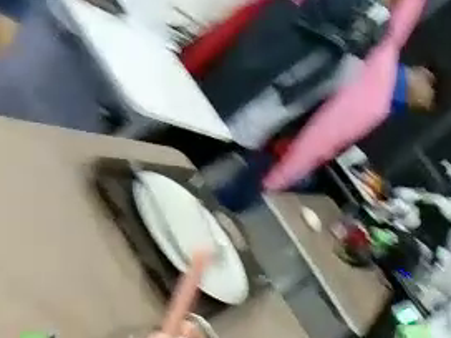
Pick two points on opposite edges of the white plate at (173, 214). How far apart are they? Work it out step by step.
Real size ≈ 26.7 cm
Edges: (136, 178), (246, 298)
Size in pixels = √((246 - 136)² + (298 - 178)²) = 163 px
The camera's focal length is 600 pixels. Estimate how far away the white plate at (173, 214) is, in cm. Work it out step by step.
Distance = focal length · real size / size in pixels = 600 · 26.7 / 163 = 98.3 cm
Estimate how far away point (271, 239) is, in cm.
218.1
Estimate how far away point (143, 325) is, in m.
0.731
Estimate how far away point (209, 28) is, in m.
2.129
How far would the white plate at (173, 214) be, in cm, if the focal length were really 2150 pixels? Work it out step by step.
Distance = focal length · real size / size in pixels = 2150 · 26.7 / 163 = 352.2 cm
